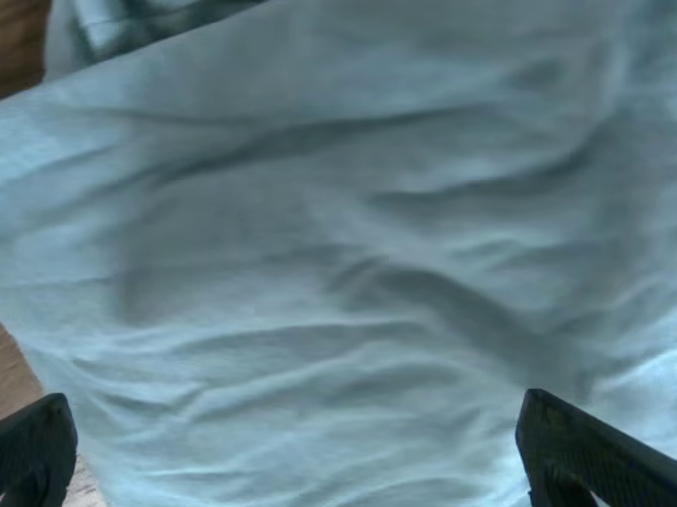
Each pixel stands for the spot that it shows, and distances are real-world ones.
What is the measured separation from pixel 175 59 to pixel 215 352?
2.90 inches

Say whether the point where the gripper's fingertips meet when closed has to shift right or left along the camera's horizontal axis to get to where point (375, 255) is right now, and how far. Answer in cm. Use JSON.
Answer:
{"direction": "right", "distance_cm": 1.8}

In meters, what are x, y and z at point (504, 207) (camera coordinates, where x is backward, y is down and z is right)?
(-0.123, -0.012, 0.043)

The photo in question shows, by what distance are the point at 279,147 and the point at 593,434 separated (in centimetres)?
8.6

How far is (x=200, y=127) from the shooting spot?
0.11 meters

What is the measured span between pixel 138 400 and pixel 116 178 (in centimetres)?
6.2

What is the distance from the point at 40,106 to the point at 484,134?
0.10 metres

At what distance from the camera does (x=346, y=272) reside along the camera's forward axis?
0.12m

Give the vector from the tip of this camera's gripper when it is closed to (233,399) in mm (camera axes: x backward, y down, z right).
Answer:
(-31, 7, -20)

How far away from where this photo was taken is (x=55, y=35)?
0.369ft

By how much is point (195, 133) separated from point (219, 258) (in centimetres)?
3.1

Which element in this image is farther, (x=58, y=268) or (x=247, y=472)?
(x=247, y=472)

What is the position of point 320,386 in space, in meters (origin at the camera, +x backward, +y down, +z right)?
(-0.128, 0.037, -0.005)

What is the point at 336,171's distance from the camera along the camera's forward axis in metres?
0.11

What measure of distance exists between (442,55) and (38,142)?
0.10 meters

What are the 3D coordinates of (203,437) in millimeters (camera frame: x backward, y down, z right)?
(-127, 53, -39)

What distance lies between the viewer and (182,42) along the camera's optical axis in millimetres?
101

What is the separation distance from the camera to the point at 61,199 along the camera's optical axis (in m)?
0.10

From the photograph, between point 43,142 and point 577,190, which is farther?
point 577,190

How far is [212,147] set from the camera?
110 mm

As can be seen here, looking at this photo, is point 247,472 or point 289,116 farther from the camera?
point 247,472

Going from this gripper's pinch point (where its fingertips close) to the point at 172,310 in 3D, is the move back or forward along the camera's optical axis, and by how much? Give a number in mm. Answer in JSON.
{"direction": "forward", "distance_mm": 18}

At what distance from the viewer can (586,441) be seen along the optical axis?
0.254 ft

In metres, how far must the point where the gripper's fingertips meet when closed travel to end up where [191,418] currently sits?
0.05

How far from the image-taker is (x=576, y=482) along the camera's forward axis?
0.276 ft
